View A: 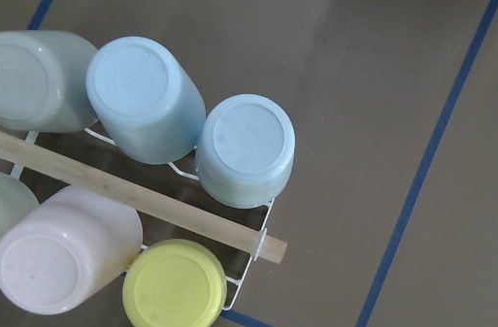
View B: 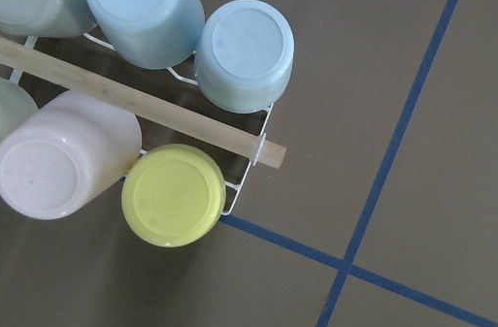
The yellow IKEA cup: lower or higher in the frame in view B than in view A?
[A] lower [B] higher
B
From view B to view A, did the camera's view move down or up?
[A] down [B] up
B
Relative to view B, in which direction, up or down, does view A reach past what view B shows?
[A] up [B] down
A
